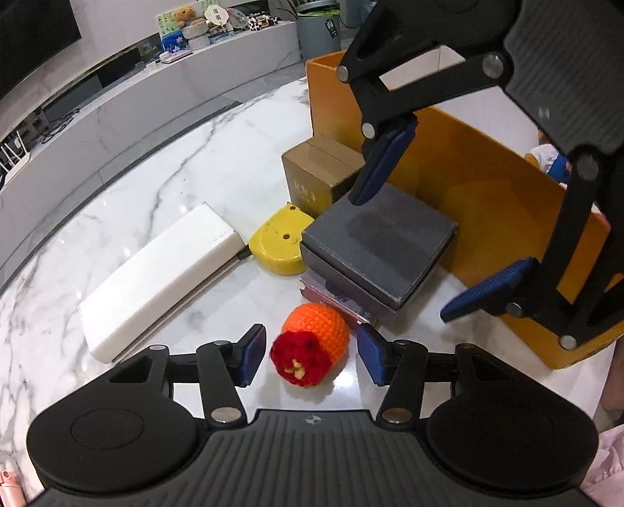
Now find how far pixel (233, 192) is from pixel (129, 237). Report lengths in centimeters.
12.9 centimeters
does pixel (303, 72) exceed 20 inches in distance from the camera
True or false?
true
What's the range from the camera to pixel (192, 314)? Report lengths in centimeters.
21.7 centimeters
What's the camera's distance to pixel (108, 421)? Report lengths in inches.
1.9 inches
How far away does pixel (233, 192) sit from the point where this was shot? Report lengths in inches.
11.5 inches
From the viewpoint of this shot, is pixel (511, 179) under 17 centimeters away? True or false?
true
